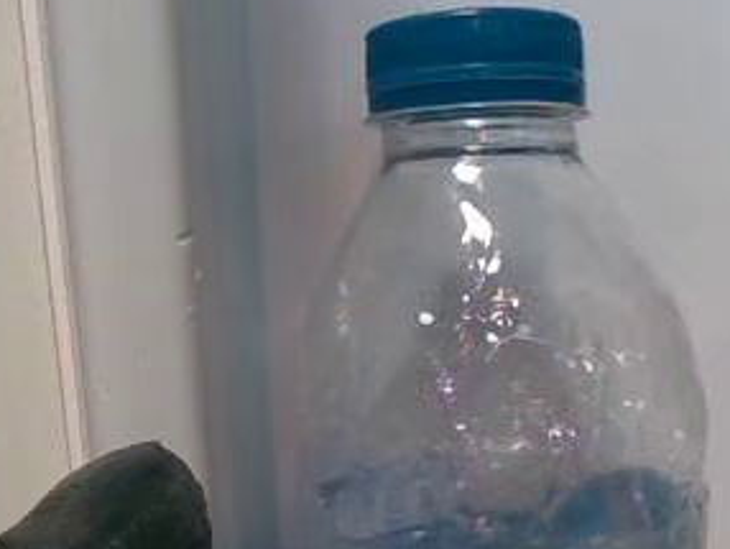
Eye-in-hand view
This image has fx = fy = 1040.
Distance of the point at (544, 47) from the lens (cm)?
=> It's about 13.2 centimetres away.
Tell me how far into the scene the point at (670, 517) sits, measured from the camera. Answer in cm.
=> The depth is 13.9 centimetres.
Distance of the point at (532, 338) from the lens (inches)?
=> 5.5 inches.
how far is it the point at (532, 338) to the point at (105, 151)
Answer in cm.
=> They're about 5.8 centimetres apart.
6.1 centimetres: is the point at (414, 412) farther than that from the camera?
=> yep
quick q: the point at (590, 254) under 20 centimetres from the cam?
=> yep
